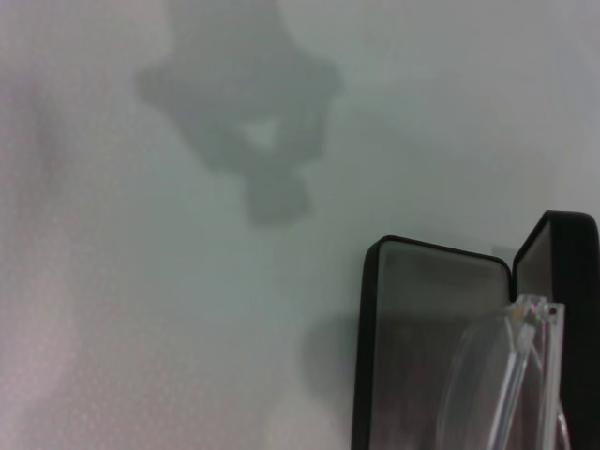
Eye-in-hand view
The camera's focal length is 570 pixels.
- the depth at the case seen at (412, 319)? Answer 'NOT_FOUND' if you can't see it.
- 9.1 in
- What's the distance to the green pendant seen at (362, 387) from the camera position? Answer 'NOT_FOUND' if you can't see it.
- NOT_FOUND
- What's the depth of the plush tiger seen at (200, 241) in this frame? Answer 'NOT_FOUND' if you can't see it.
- NOT_FOUND
